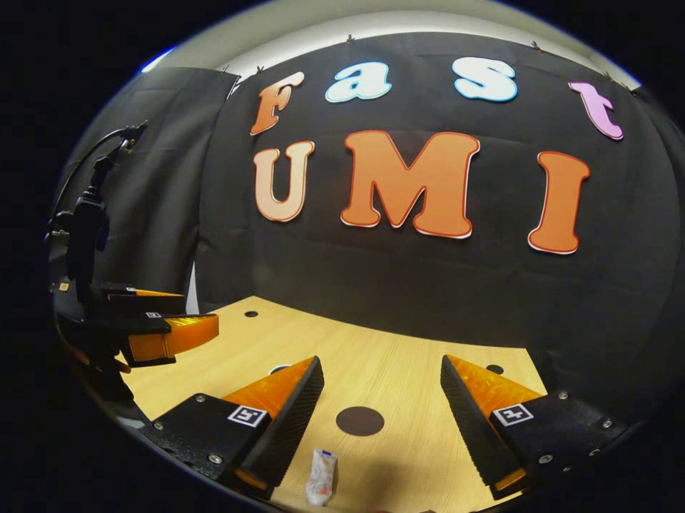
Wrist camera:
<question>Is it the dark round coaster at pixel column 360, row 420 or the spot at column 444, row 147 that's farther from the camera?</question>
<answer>The spot at column 444, row 147 is the more distant one.</answer>
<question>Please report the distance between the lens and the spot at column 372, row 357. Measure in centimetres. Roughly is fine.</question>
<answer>Around 54 cm.</answer>
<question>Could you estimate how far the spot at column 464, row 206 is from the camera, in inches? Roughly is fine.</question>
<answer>The depth is 21 in.</answer>
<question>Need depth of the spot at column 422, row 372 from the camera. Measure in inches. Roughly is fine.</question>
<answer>18 in or so.</answer>
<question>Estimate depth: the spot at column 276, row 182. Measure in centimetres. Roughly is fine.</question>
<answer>It's about 82 cm away.</answer>
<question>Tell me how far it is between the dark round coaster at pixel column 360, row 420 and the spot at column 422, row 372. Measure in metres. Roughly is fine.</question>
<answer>I'd say 0.22 m.</answer>
